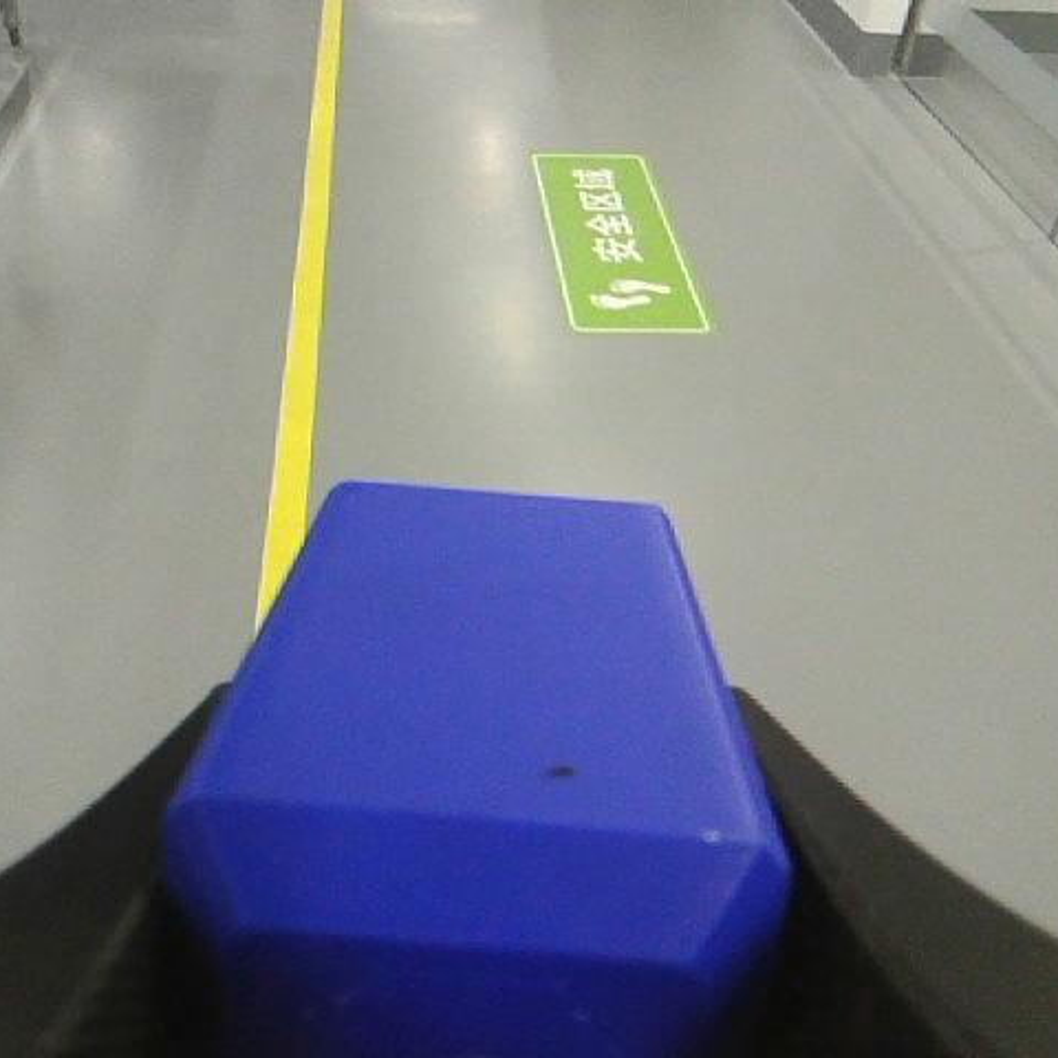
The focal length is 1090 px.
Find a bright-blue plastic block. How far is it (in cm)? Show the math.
Position in the image: (472, 827)
Opposite edges: (190, 770), (757, 770)
Size in pixels = 757 − 190 = 567 px
Physical size ≈ 4.9 cm
Depth = focal length × physical size ÷ size in pixels = 1090 × 4.9 ÷ 567 = 9.4 cm
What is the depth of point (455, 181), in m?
2.481
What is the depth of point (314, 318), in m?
2.024
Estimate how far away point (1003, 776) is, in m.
1.337
